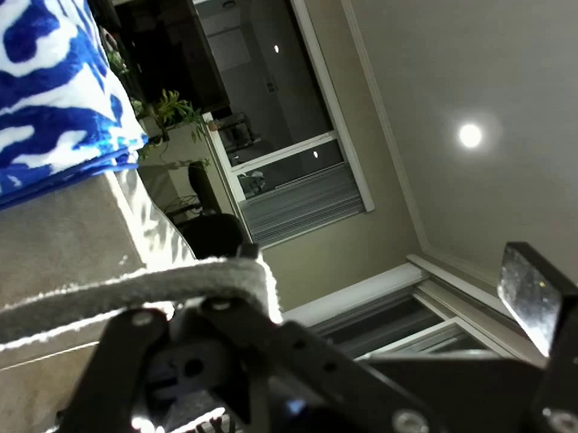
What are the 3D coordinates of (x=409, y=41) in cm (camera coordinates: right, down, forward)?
(81.3, -118.9, 296.5)

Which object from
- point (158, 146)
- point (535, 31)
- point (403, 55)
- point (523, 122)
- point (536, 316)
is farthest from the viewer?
point (158, 146)

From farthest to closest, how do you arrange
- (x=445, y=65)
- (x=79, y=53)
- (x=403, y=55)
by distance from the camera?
(x=403, y=55) → (x=445, y=65) → (x=79, y=53)

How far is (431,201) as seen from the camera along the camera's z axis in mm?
3423

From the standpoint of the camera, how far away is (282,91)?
3.913 metres

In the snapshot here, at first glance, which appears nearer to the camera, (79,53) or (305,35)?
(79,53)

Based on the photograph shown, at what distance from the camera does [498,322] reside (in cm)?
262.7

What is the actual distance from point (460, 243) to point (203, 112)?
2.202 metres

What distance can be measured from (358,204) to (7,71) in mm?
3331

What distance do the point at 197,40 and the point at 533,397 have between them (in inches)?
147.82

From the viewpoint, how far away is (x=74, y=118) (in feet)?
2.689

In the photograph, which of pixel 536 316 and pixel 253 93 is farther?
pixel 253 93

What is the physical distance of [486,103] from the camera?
2376 mm

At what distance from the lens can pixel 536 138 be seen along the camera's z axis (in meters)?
2.091

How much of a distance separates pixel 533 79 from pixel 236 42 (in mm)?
2623

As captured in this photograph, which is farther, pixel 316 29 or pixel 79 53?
pixel 316 29

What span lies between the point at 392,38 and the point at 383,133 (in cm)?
90.6

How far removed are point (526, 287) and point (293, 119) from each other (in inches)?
152.69

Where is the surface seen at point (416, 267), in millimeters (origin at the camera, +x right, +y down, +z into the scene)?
(1042, 421, 3579)

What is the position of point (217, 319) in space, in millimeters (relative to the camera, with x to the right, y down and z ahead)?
(-17, 25, 109)

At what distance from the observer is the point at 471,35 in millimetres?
2322

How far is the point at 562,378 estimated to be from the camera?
0.256ft

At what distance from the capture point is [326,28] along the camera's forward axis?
387.0cm
